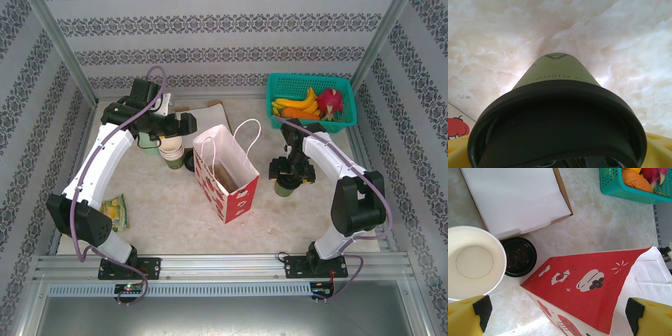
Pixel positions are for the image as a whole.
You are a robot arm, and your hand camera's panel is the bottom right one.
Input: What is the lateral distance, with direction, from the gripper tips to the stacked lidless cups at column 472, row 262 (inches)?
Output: 6.3in to the left.
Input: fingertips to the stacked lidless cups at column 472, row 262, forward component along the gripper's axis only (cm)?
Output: 14.9cm.
